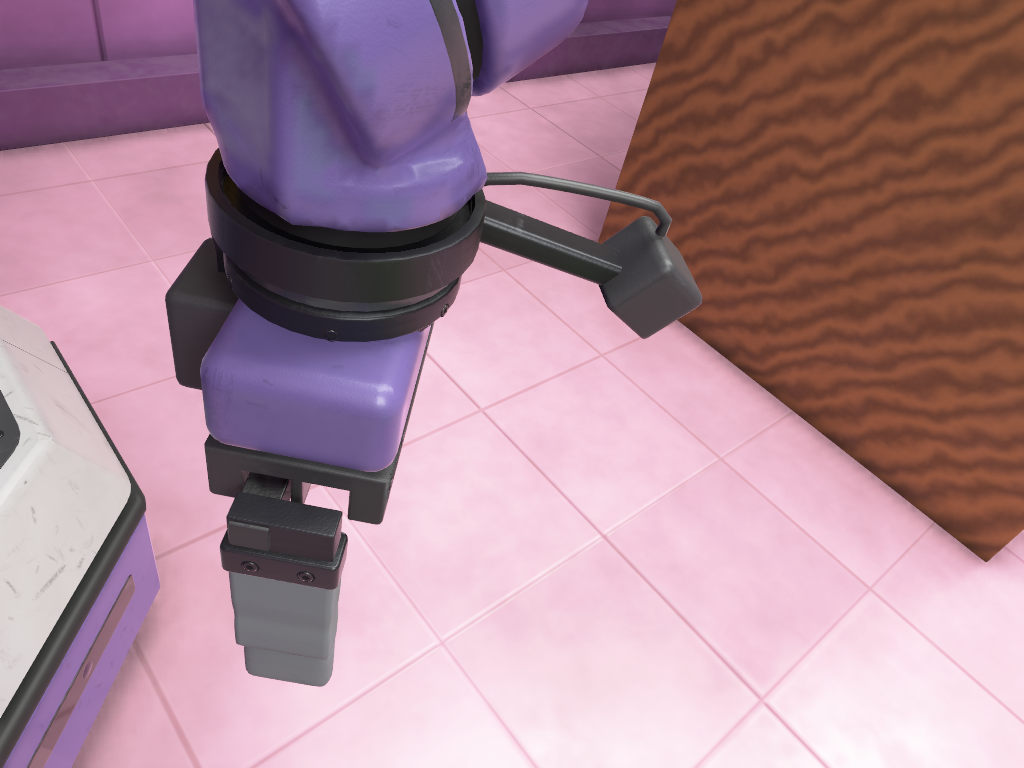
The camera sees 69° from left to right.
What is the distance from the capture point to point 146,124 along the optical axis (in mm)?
1232

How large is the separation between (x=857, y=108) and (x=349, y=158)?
0.854 meters

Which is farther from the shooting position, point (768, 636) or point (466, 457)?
point (466, 457)

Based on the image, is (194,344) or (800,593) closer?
(194,344)

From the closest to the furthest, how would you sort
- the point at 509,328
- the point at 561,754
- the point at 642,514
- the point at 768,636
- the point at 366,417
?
1. the point at 366,417
2. the point at 561,754
3. the point at 768,636
4. the point at 642,514
5. the point at 509,328

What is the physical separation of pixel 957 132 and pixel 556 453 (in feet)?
1.804

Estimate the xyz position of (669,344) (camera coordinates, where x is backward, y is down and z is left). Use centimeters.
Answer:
(-110.5, -5.8, -23.2)

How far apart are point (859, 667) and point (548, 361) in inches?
20.11

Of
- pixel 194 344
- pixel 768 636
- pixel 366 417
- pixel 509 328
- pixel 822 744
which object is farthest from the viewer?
pixel 509 328

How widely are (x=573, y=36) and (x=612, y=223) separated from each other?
778 millimetres

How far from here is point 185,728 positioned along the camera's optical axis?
0.604m

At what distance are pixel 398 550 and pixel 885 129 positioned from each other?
0.700 metres

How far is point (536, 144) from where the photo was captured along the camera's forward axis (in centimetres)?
149.6

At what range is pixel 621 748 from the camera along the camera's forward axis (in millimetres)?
662

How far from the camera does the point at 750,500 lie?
2.986 feet

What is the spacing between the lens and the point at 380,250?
18.0 cm

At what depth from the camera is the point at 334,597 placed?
0.216m

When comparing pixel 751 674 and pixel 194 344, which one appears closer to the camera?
pixel 194 344

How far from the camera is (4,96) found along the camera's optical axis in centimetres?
107.7

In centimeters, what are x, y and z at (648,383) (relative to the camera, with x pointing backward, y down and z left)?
(-103.1, -0.1, -18.7)

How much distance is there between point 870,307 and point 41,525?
875 millimetres

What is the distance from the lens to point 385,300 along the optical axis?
178 millimetres

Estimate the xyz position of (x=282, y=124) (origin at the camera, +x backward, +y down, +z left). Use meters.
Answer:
(-0.146, -0.050, 0.044)
